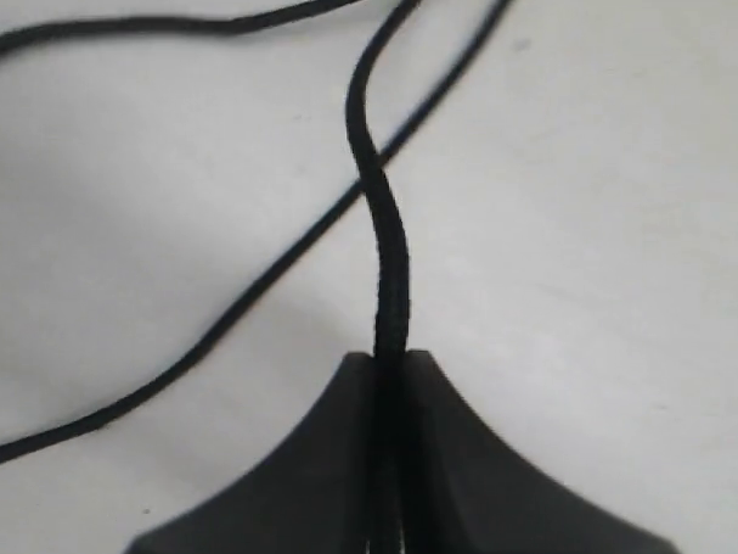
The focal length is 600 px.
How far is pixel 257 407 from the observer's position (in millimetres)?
273

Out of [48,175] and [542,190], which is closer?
[48,175]

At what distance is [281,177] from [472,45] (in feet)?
0.357

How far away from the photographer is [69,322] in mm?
262

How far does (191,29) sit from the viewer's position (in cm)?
26.6

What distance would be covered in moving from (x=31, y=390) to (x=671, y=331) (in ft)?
0.966

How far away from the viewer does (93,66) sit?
10.29 inches

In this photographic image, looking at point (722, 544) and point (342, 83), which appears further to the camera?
point (722, 544)

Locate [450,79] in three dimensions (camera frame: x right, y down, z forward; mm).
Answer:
(38, -92, 279)

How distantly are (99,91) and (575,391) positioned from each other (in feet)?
0.843

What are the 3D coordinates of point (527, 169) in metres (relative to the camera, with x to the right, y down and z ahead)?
(0.075, -0.051, 0.285)

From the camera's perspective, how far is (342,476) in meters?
0.072

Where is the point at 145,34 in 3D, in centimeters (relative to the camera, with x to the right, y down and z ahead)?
(-9.9, -10.7, 26.4)

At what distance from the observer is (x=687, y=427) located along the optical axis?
11.65 inches

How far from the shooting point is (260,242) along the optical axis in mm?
271

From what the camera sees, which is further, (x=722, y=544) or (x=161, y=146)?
(x=722, y=544)

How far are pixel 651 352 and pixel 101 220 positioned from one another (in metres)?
0.262

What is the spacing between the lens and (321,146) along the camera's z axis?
0.898ft

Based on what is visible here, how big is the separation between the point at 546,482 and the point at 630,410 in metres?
0.247

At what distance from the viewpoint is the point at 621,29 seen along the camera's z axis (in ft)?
0.944

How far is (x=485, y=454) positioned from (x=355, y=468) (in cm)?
1.7
